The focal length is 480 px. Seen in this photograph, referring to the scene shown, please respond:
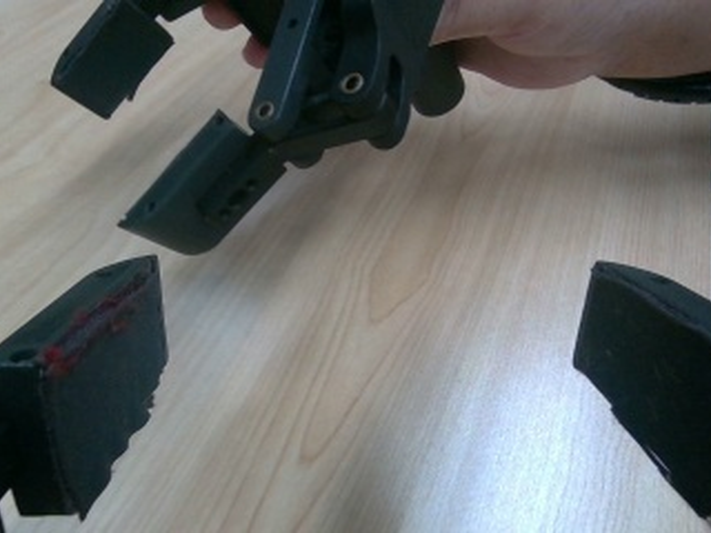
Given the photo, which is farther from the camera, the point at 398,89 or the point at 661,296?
the point at 398,89

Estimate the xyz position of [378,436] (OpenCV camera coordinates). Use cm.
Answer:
(0.8, 5.7, 16.3)

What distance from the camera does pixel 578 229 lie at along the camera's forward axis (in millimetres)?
230

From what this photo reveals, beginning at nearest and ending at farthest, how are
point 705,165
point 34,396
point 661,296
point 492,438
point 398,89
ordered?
point 34,396 → point 661,296 → point 398,89 → point 492,438 → point 705,165

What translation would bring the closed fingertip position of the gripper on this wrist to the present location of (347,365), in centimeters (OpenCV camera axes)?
(-0.6, 3.0, 6.4)

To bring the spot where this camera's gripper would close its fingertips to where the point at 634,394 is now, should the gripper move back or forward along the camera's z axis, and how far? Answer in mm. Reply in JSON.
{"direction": "back", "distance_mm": 29}

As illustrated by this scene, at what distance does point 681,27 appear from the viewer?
0.180m

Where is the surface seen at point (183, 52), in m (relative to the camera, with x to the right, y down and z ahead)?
(-0.105, -0.130, 0.285)

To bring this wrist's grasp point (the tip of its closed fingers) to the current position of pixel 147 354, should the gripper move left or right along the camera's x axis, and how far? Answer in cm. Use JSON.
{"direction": "left", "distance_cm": 4.1}

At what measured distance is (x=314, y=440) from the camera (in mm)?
159

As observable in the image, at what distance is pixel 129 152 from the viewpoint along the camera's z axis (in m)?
0.230

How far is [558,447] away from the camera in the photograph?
168 mm

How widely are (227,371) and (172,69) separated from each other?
0.636 feet

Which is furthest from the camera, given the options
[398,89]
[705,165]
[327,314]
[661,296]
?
[705,165]

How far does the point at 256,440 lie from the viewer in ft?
0.515

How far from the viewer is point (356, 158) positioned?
24.3 centimetres

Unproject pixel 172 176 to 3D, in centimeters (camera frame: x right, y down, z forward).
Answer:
(-4.5, -2.2, 11.5)

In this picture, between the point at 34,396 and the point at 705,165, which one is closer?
the point at 34,396

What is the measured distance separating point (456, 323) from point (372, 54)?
0.384 ft

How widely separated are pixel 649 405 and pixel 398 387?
3.97 inches

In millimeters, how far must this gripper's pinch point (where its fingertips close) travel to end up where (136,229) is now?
61

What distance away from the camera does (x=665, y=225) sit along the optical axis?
23.7cm

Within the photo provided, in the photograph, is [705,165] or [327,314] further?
[705,165]

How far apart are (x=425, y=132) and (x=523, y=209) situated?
67 mm

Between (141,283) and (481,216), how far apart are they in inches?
6.95

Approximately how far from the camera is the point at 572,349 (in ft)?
0.628

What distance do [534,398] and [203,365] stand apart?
120 mm
